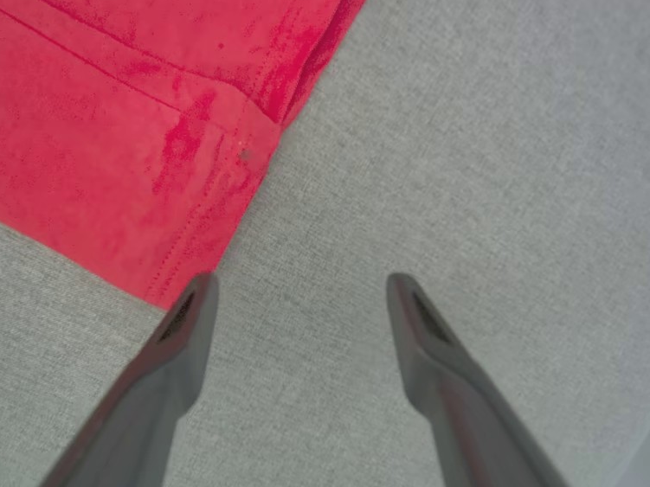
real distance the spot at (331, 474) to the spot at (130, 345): 4.7 inches
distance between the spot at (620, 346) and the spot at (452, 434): 9.2 inches
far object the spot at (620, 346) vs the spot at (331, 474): the spot at (620, 346)
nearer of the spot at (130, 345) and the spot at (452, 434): the spot at (452, 434)
